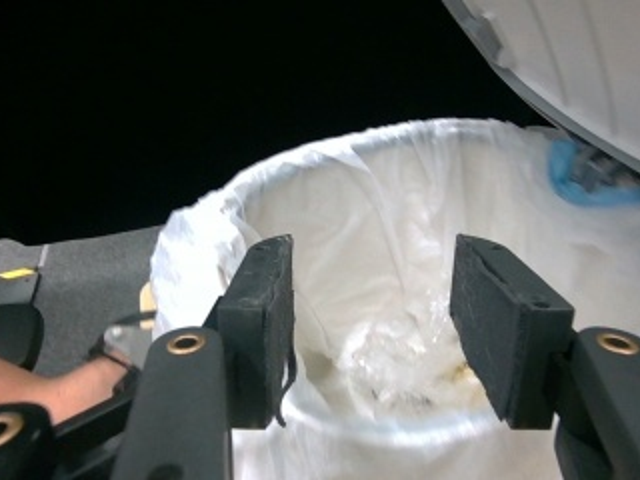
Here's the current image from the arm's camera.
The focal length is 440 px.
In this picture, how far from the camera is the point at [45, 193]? Roughly 110.3 centimetres
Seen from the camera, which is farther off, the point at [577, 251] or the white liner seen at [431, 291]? The white liner seen at [431, 291]
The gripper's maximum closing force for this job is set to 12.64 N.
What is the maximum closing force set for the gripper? The maximum closing force is set to 12.64 N.
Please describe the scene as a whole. A gripper with two black fingers is held above a round, open container lined with a white plastic bag, with some crumpled clear material inside. A pale, ridged object is at the upper right, with something blue beneath it, and part of a person's arm is visible at the lower left. The area behind the container is almost entirely black, with a grey surface at the left.
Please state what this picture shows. The picture shows two black gripper fingers positioned over an open bin lined with a translucent white plastic bag.
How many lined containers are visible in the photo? One lined container is visible.
